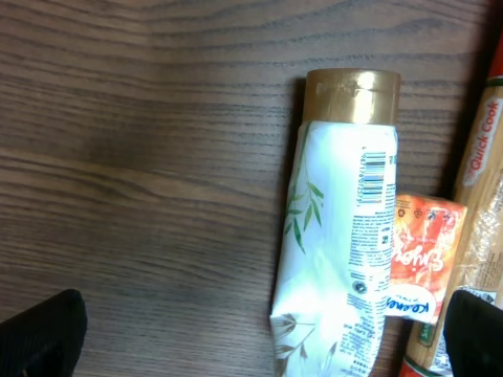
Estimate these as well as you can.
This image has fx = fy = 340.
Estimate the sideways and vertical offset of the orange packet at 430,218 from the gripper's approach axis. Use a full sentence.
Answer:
To center the orange packet at 430,218 on the tool axis, the gripper moves 9.7 centimetres to the right and 2.7 centimetres down.
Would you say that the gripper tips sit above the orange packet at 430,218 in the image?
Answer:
No.
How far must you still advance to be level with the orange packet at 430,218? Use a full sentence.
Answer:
The approach-axis offset between the TCP and the orange packet at 430,218 is 9.5 centimetres.
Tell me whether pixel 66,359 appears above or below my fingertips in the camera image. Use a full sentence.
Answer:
In the camera image, pixel 66,359 is below the fingertips.
